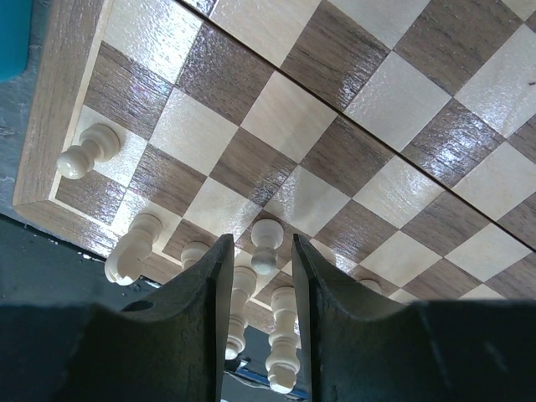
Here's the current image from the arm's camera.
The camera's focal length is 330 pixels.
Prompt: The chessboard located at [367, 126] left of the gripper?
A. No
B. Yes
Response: A.

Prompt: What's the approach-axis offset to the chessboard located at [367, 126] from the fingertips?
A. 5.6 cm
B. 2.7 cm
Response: B.

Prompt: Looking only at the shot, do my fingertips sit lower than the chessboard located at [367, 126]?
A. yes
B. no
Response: A.

